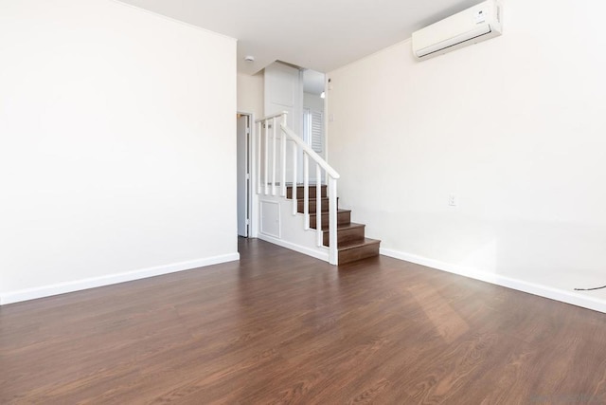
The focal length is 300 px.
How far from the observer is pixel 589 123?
2322 millimetres

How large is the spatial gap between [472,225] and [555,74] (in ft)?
4.79

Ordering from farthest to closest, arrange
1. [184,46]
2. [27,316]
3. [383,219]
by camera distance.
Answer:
[383,219], [184,46], [27,316]

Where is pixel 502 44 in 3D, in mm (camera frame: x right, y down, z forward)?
(1826, -1448, 2764)

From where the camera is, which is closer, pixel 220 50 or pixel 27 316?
pixel 27 316

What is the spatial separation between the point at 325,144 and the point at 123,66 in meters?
2.86

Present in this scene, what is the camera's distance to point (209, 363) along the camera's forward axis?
1658 millimetres

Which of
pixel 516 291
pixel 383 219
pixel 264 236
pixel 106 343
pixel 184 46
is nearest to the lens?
pixel 106 343

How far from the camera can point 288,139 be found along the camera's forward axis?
4.80 metres

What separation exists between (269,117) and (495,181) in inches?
120

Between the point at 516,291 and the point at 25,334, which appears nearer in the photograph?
the point at 25,334

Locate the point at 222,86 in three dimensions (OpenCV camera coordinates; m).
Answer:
(-0.94, -1.34, 3.50)

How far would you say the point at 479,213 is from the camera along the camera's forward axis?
3018mm

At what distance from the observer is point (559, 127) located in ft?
8.08

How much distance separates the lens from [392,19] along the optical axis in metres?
3.12

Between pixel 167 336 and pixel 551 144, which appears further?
pixel 551 144

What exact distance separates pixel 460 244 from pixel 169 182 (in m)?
3.15

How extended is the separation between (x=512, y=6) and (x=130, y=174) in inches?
152

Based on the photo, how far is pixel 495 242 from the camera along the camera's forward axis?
2.91 meters

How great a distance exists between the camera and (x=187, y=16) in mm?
3059

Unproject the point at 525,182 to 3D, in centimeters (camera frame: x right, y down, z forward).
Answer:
(198, -18, 267)

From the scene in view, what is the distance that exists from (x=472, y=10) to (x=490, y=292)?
2.53 m

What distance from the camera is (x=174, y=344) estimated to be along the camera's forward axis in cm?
185
